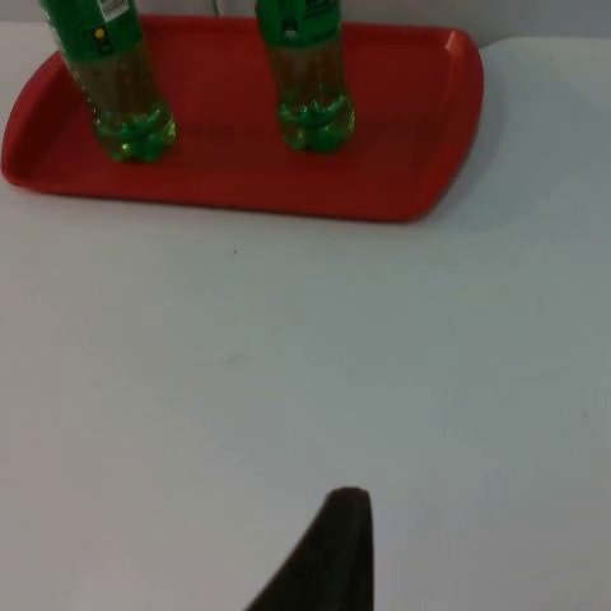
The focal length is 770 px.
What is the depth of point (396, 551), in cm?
40.9
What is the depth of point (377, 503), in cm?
42.8
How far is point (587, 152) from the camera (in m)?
0.615
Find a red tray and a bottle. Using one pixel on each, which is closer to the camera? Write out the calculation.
Red tray: pixel (414, 77), depth ≈ 68.9 cm
Bottle: pixel (97, 32), depth ≈ 54.7 cm
Compare the depths: 54.7 < 68.9
Closer: bottle
